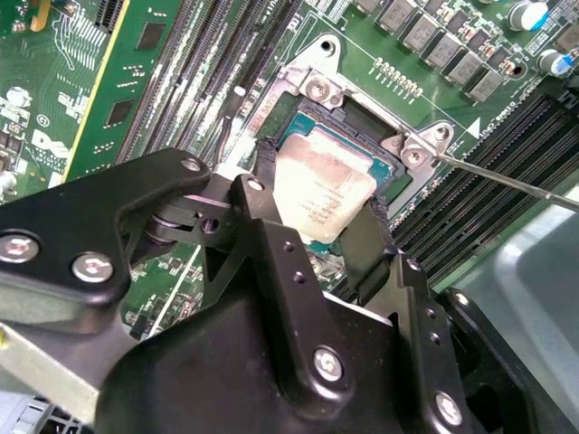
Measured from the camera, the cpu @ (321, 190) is 14.1 cm away.
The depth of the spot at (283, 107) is 13.9 cm.
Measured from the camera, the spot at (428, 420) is 6.4 cm away.
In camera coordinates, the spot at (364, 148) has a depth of 14.3 cm.
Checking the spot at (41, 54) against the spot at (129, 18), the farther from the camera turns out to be the spot at (41, 54).
